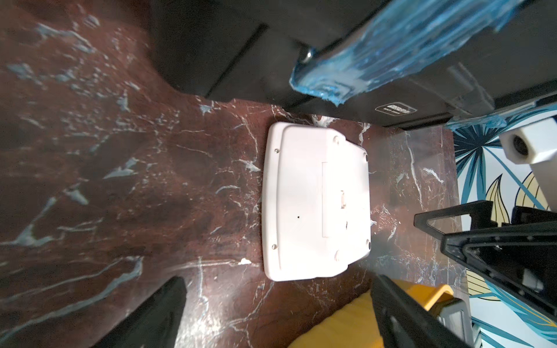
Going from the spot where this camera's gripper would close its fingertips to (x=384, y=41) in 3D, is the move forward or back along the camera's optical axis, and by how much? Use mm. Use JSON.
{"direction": "back", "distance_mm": 28}

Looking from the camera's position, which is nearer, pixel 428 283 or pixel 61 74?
pixel 61 74

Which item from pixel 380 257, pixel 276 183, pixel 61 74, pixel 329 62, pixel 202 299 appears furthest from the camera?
pixel 380 257

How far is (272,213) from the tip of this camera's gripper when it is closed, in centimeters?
6.1

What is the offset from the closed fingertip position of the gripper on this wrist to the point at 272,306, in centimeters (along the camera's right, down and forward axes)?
(-0.5, 5.0, 6.1)

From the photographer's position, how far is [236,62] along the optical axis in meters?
0.090

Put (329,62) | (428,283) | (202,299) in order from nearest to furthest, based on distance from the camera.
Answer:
(329,62), (202,299), (428,283)

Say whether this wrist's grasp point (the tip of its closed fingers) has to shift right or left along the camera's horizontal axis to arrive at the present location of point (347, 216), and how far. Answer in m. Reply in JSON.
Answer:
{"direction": "right", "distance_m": 0.063}

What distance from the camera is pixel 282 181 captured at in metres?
0.155

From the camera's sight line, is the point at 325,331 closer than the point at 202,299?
No

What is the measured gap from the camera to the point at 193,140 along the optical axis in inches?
5.13

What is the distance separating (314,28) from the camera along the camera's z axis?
2.41 inches

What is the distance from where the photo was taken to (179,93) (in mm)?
128

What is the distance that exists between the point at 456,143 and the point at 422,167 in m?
0.342

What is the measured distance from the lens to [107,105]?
10.5 cm

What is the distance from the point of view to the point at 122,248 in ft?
0.342

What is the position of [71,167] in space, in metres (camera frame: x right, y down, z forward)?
(-0.101, -0.003, 0.095)

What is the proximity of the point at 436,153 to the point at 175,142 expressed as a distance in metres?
0.522

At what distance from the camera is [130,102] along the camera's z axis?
11.2 centimetres

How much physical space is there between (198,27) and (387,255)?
0.310 m

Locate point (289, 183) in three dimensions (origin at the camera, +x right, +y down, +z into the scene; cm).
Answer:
(0.9, 0.7, 15.6)

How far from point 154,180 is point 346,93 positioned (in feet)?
0.386

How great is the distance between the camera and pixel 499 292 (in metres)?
0.508

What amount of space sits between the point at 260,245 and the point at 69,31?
16.2 cm

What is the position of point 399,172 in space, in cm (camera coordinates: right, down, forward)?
(19.5, -0.1, 31.4)

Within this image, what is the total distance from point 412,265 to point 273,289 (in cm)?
27.8

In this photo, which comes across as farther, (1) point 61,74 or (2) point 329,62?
(1) point 61,74
